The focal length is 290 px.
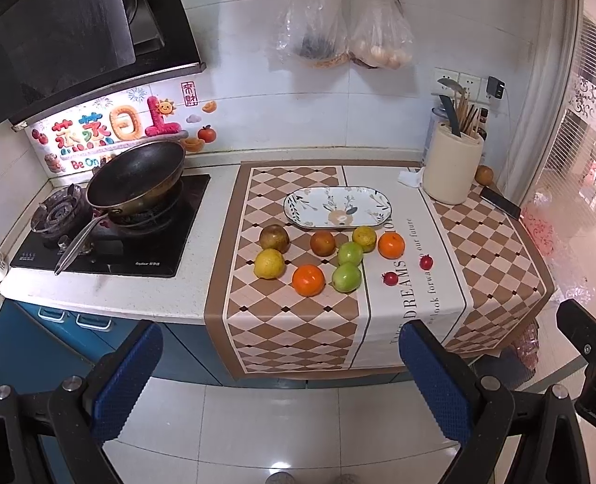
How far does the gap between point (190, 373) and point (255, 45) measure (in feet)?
3.529

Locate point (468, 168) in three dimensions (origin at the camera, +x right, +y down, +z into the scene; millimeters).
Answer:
(466, -196, 667)

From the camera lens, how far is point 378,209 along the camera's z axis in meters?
0.730

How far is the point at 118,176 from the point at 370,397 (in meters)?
1.276

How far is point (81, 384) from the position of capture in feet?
0.204

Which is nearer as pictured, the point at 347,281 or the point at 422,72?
the point at 347,281

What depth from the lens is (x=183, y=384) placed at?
1.130 meters

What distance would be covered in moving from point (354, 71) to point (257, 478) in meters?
1.471

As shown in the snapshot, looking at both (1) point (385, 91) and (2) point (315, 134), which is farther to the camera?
(2) point (315, 134)

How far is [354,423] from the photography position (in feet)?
3.344

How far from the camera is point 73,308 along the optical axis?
0.544m

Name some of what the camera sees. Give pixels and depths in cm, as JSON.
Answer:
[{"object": "empty oval patterned plate", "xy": [337, 207], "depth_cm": 74.5}, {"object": "black frying pan", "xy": [135, 179], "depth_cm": 74.6}, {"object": "phone", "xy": [500, 202], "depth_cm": 75.8}, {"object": "checked cloth", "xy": [291, 332], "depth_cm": 56.3}, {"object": "cream utensil holder", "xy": [451, 166], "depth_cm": 68.1}]

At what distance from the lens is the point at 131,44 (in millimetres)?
418

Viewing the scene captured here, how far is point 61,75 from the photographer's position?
45.6cm

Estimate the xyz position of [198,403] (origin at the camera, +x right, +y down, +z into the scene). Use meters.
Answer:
(-0.424, 0.717, 1.072)

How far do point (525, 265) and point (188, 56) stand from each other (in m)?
1.028

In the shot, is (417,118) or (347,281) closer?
(347,281)

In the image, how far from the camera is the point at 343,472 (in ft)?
2.876
